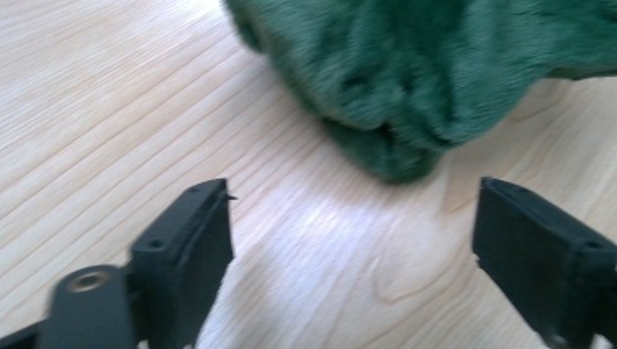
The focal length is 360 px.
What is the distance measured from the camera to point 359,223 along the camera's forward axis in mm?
132

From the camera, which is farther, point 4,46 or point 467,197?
point 4,46

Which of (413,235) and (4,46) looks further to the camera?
(4,46)

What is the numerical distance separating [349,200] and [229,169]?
1.92 inches

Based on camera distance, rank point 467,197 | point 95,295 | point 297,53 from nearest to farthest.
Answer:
point 95,295 < point 297,53 < point 467,197

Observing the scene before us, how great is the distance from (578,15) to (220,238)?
0.398 ft

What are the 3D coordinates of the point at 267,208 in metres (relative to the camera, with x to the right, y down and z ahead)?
(-0.015, 0.013, 0.135)

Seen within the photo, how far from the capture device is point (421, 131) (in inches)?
4.77

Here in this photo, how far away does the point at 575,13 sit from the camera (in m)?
0.104

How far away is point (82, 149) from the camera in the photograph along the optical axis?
0.481 feet

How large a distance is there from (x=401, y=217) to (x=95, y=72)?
0.151m

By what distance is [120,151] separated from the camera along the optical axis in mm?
146

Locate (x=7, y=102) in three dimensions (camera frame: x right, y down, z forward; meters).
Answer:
(-0.132, -0.032, 0.158)

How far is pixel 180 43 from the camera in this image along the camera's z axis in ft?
0.568

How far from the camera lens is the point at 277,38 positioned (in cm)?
11.6

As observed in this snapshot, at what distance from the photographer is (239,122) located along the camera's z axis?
15.2 cm

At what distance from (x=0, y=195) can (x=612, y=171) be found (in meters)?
0.243

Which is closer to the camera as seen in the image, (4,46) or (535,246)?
(535,246)

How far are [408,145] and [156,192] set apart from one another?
0.097m

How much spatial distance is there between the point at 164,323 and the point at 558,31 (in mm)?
131

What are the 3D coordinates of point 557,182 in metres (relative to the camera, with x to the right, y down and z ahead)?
(0.099, 0.003, 0.139)

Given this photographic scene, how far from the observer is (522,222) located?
0.250 feet

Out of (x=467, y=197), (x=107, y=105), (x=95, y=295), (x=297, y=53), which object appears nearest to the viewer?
(x=95, y=295)
